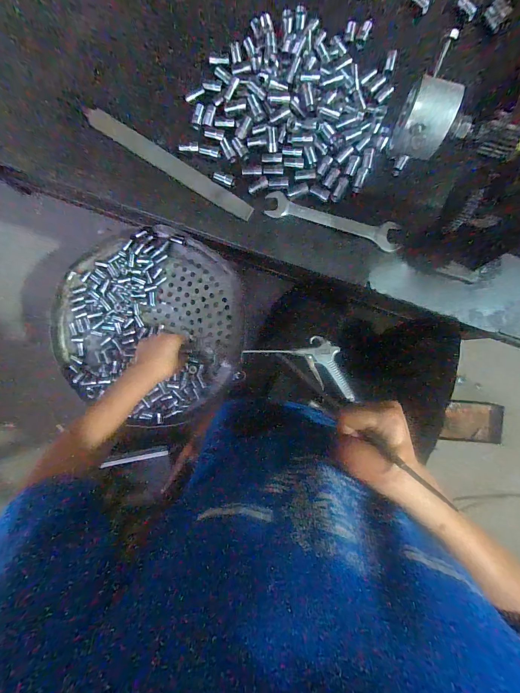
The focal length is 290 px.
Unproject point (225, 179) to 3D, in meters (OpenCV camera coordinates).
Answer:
(-0.044, -0.217, 0.381)

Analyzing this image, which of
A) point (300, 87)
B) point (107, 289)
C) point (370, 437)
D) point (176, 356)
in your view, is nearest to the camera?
point (370, 437)

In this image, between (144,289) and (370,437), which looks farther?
(144,289)

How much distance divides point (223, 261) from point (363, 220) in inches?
11.62

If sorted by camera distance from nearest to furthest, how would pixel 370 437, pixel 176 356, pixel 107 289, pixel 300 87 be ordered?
pixel 370 437
pixel 300 87
pixel 176 356
pixel 107 289

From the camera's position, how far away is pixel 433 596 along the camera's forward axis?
0.21 metres

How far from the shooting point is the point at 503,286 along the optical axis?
0.38 metres

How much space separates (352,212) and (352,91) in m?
0.15

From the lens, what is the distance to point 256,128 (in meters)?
0.38

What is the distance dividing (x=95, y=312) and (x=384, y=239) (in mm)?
548

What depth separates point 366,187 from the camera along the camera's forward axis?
0.38 metres

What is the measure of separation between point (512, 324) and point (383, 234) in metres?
0.21

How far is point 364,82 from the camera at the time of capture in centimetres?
37.8

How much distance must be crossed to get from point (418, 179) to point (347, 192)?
0.09 m

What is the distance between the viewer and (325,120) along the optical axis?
35.8 centimetres

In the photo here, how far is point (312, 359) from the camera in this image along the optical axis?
0.51m

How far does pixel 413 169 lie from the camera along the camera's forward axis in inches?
14.50

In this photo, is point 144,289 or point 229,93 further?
point 144,289

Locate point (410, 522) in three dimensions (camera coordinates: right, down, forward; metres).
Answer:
(0.133, 0.156, 0.258)

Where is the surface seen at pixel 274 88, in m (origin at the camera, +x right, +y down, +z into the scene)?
(0.018, -0.319, 0.361)

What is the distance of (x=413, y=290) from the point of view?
388mm

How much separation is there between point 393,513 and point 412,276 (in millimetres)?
285

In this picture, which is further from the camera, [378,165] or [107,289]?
[107,289]
